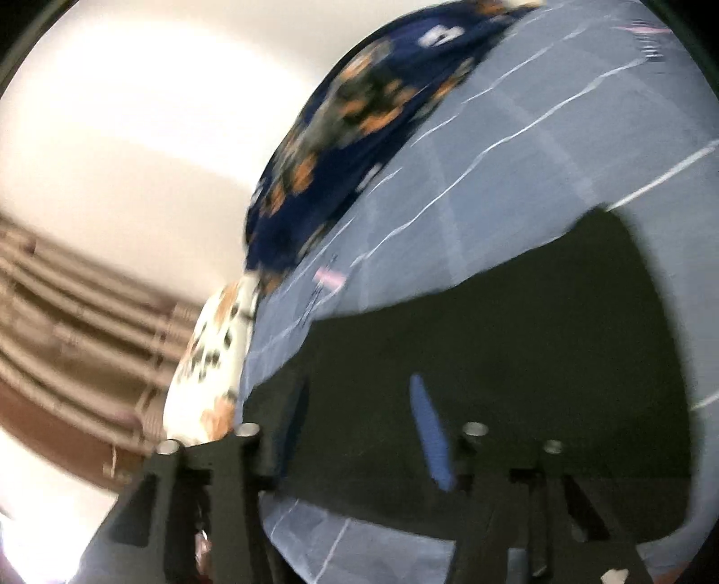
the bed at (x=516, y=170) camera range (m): 0.182
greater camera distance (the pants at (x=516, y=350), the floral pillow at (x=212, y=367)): floral pillow
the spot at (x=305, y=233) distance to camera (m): 0.523
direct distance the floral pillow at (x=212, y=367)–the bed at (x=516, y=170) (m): 0.873
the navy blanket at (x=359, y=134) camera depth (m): 0.367
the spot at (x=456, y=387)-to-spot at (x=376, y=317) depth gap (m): 0.098
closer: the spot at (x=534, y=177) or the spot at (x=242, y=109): spot at (x=534, y=177)
